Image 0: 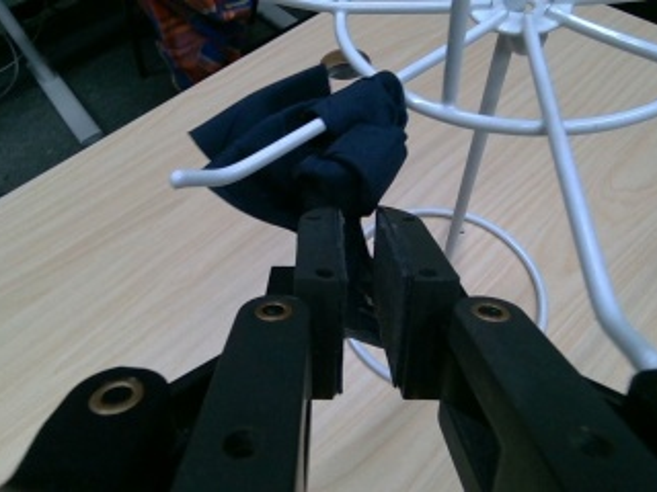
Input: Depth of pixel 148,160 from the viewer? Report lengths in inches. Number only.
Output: 15.0
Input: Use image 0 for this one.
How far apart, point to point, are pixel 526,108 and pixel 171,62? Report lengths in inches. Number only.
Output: 31.8
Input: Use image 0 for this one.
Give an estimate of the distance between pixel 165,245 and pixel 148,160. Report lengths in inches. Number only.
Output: 3.6
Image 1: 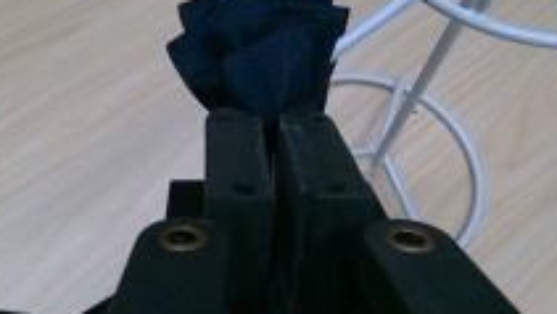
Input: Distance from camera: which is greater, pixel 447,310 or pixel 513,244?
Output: pixel 513,244
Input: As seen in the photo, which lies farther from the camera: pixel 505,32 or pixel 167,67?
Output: pixel 167,67
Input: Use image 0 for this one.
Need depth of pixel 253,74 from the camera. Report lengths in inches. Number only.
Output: 17.0
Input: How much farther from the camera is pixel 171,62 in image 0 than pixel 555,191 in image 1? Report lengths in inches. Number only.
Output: 23.2
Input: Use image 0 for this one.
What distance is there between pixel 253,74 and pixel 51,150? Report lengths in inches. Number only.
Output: 42.0
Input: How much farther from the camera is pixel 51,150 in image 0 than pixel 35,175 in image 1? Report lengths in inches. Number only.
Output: 35.8
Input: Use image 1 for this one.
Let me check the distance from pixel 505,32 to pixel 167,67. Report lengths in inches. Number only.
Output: 10.2
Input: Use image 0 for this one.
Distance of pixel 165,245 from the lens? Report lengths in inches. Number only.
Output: 13.1
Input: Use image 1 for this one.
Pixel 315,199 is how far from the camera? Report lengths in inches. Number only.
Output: 3.3
